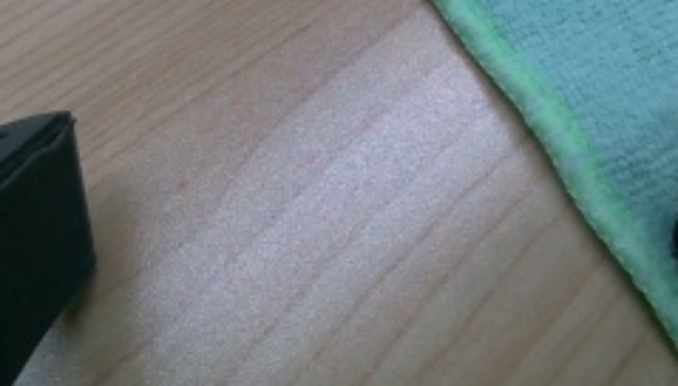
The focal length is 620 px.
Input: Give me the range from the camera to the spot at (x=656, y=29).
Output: 10.2 centimeters.
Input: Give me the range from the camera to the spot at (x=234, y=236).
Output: 9.9 centimeters.
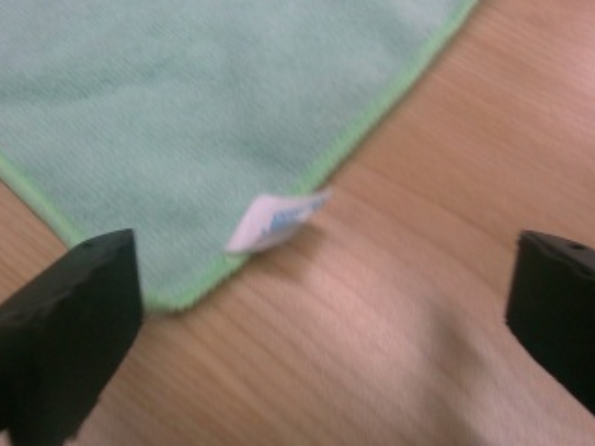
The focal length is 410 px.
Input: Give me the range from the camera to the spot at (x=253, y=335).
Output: 11.9 centimeters.
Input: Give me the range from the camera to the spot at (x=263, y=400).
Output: 11.1 centimeters.
